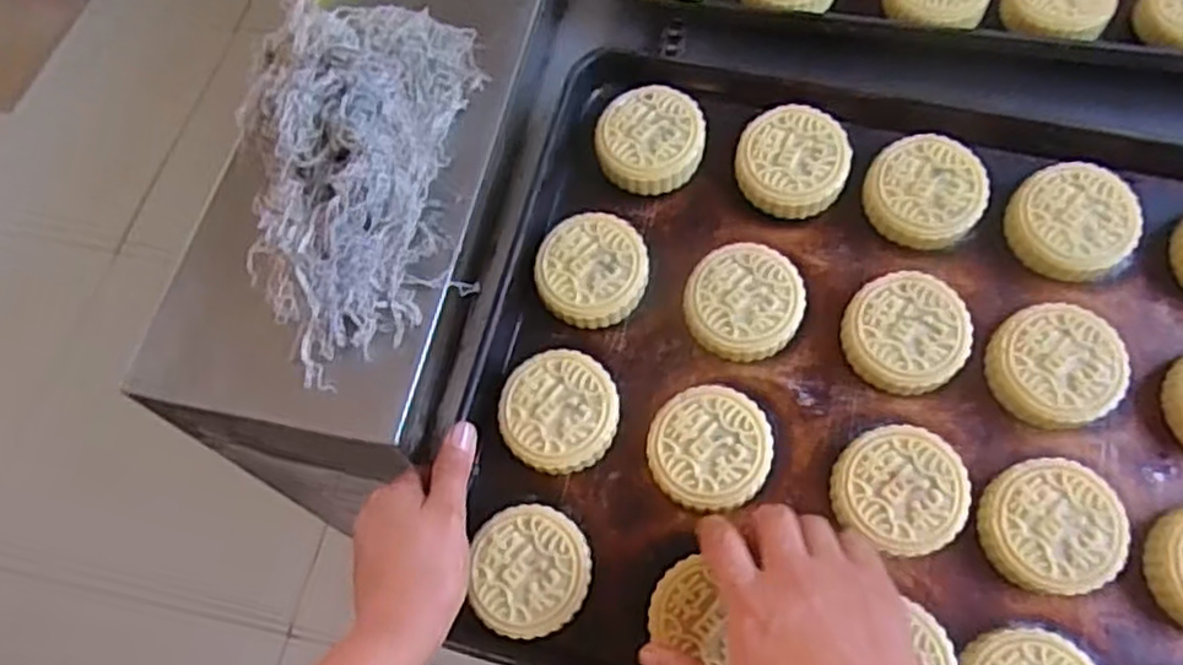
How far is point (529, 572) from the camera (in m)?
0.458
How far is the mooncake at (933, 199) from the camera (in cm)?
53.2
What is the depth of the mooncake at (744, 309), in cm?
51.6
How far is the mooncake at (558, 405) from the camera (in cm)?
50.2
